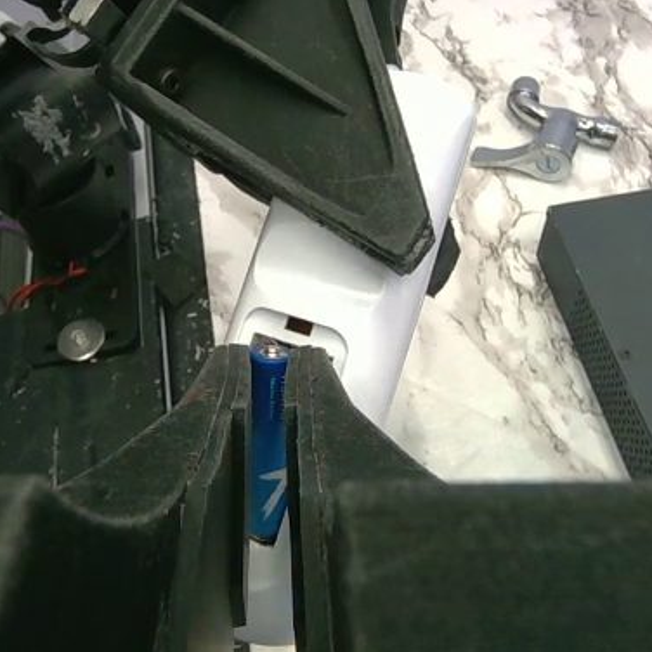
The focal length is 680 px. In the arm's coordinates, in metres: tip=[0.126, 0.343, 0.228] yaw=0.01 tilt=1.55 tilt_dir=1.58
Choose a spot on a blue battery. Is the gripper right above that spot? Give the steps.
Blue battery: at (269, 356)
Spot straight below the gripper: (333, 604)
Gap right in the picture ≈ 0.000 m
Gap up in the picture ≈ -0.004 m
Picture right, in the arm's axes = (cos(yaw), sin(yaw)) = (cos(0.01), sin(0.01)) = (1.000, 0.010)
Picture up, in the arm's axes = (-sin(yaw), cos(yaw)) = (-0.010, 1.000)
Move = gap right × picture right + gap up × picture up = 0.000 × (1.000, 0.010) + (-0.004) × (-0.010, 1.000) = (0.000, -0.004) m
Target = tip + move = (0.126, 0.343) + (0.000, -0.004) = (0.126, 0.339) m
Distance to move = √(0.000² + (-0.004)²) = 0.004 m
Lined up (within 0.02 m)? 0.004 < 0.02, so yes
